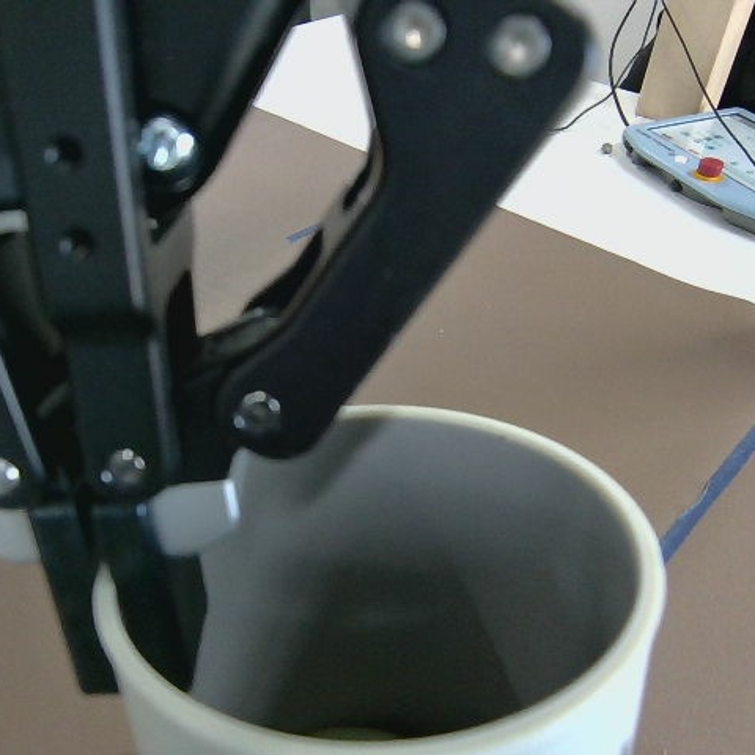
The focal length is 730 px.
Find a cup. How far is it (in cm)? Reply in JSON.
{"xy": [434, 585], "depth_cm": 15.8}
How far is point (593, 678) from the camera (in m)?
0.093
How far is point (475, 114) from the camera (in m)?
0.075
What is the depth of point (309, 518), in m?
0.155
